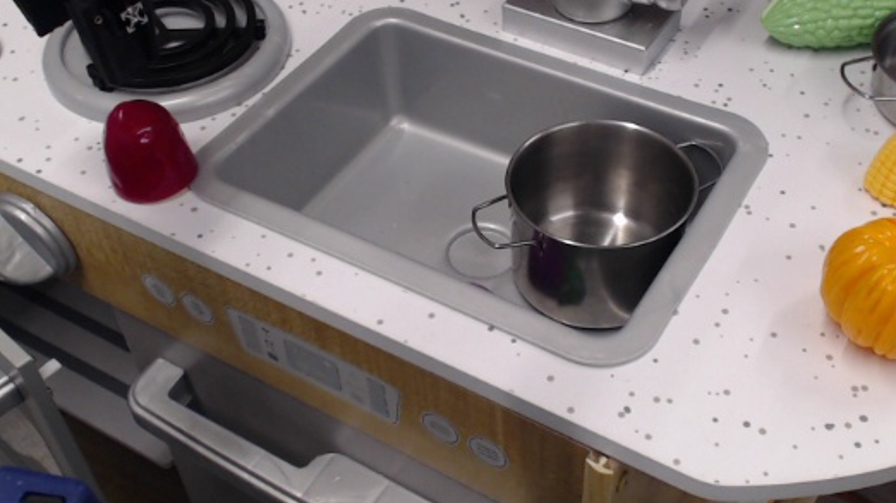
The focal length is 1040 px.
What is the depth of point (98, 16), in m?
0.415
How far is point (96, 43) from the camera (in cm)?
42.3
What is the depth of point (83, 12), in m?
0.410
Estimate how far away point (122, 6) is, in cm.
41.2
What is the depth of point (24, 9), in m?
0.463
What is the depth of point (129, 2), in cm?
41.3
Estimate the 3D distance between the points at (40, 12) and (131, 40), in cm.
5.8
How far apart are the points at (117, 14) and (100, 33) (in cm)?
1.3
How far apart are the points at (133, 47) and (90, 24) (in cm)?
3.3
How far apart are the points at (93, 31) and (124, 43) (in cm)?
2.6
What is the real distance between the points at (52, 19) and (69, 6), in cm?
7.1
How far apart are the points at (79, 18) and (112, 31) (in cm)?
1.3
